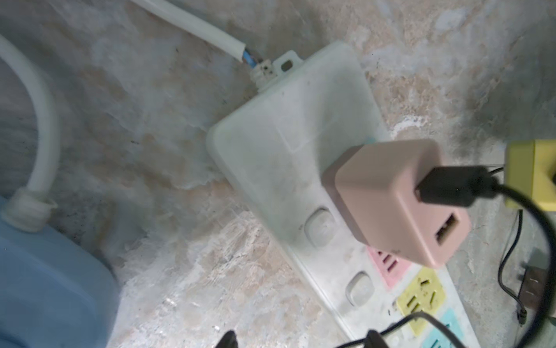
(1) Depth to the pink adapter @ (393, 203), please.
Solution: Close to 8.2cm.
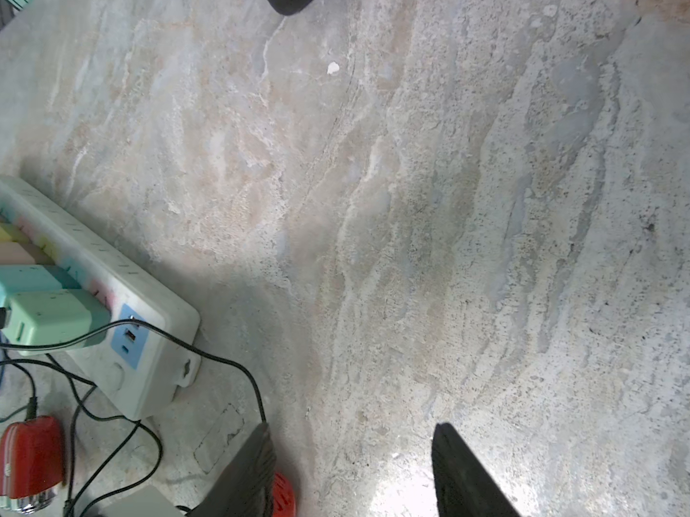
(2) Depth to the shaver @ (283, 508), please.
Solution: Close to 19.4cm.
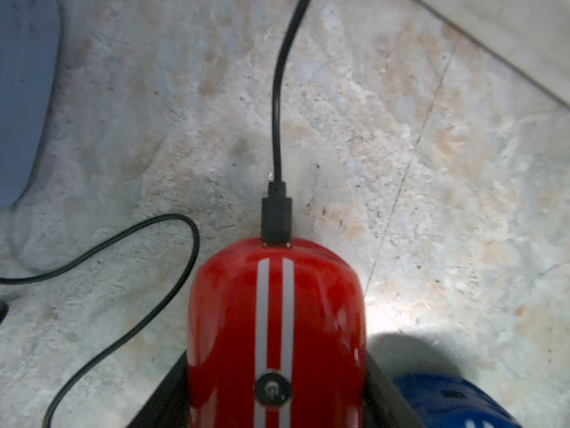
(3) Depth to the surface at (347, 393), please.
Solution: Close to 6.3cm.
